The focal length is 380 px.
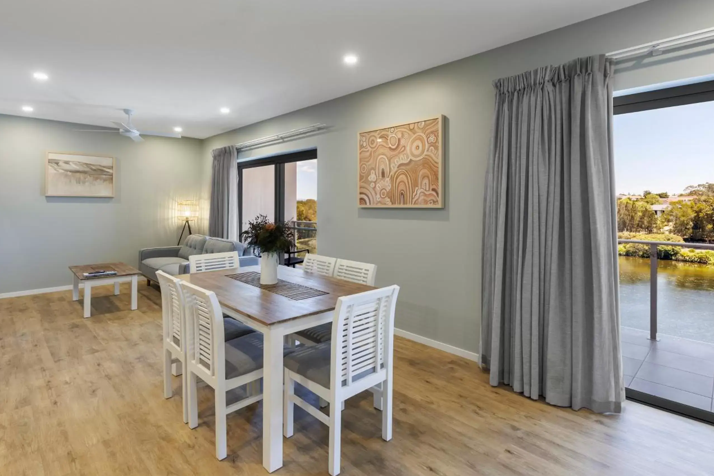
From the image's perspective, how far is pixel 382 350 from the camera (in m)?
2.19

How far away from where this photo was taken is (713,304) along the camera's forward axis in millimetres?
2839

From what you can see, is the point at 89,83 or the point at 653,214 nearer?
the point at 653,214

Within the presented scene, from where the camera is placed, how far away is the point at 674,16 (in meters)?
2.21

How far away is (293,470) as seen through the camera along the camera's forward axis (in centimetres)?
199

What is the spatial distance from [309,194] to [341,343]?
3.39 m

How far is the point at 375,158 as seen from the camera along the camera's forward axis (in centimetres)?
396

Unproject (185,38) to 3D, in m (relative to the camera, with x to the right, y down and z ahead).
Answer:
(-1.31, -1.53, 2.89)

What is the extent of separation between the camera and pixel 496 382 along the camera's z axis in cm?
286

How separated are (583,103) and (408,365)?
2349 mm

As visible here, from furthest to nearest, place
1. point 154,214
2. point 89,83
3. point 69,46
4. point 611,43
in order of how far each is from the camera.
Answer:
point 154,214, point 89,83, point 69,46, point 611,43

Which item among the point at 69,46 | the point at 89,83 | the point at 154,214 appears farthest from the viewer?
the point at 154,214

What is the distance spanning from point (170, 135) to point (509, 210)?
4.73 metres

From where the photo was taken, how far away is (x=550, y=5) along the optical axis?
2368 mm

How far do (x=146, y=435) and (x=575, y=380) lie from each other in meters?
2.67

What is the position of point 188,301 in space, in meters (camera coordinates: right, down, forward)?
(-0.93, 0.35, 2.15)

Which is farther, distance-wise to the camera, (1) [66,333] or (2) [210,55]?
(1) [66,333]

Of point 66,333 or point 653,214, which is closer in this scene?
point 653,214

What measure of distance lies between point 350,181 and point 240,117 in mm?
2245

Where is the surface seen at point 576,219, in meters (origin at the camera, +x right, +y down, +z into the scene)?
(1.45, -0.12, 2.51)

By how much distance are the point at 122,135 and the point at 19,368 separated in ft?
13.6

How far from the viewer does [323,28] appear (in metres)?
2.71

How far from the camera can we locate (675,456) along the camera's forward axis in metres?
2.06
